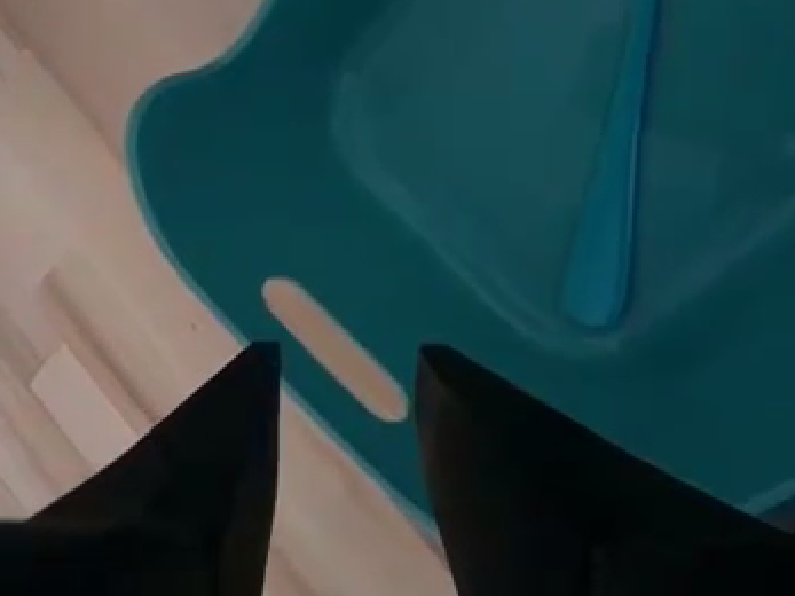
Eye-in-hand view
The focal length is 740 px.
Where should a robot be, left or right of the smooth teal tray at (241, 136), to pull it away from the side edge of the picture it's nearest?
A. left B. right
B.
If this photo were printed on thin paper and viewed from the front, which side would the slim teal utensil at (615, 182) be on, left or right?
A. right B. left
A.
